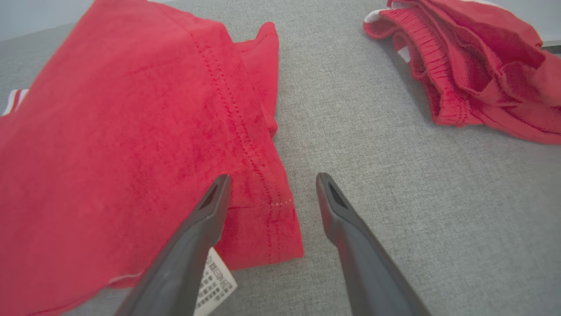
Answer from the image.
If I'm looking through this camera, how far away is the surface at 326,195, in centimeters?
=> 9.4
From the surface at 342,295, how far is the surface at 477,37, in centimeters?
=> 17.1
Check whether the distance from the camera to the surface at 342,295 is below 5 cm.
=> No.
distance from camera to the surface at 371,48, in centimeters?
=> 19.4
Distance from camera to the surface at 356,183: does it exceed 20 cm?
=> No.
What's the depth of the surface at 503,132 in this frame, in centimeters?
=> 15.8
